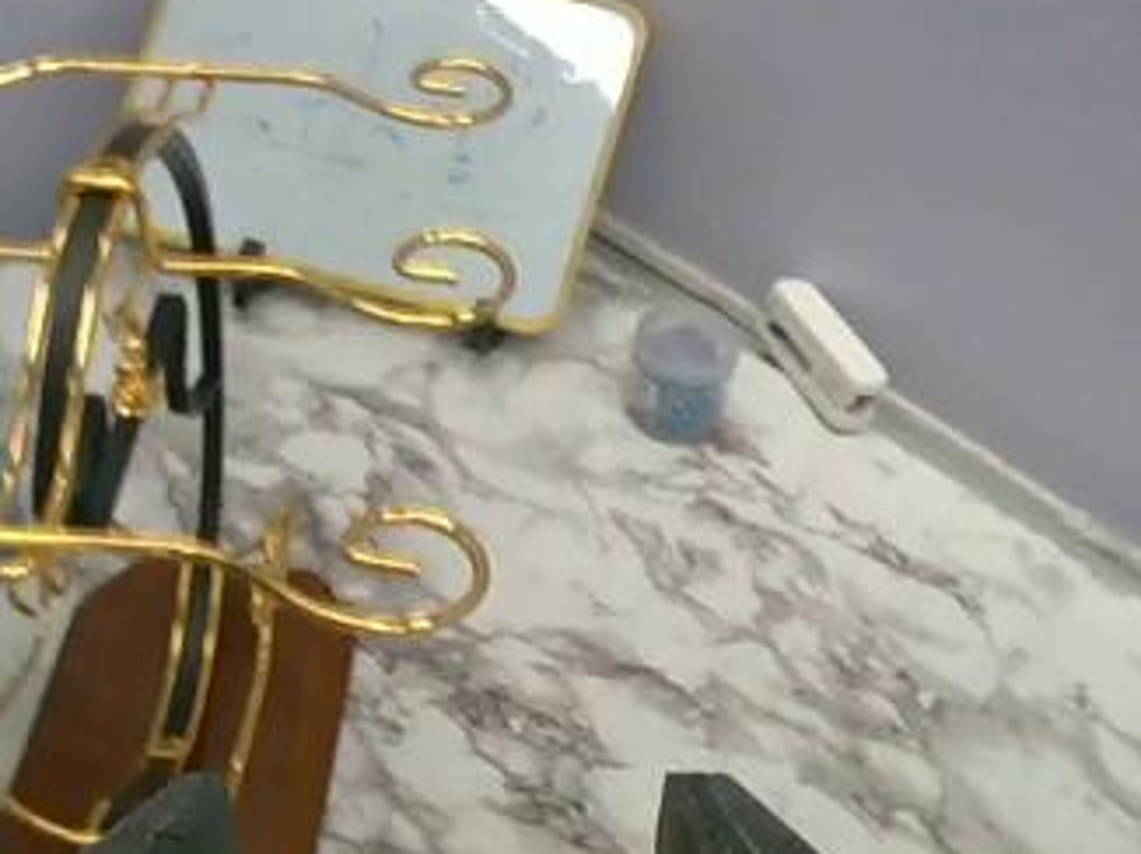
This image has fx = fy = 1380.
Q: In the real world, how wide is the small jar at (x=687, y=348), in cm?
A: 5 cm
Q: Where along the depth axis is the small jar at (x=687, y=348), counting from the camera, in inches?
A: 30 in
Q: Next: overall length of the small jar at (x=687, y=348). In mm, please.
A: 79 mm
